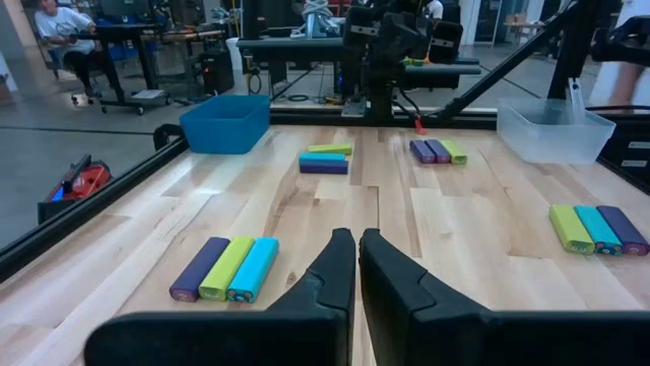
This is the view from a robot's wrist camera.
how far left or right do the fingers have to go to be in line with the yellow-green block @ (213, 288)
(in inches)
Left by 4.3 in

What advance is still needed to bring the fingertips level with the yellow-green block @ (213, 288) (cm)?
14.2 cm

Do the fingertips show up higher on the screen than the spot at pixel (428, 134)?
No

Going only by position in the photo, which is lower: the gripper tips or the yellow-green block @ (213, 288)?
The yellow-green block @ (213, 288)

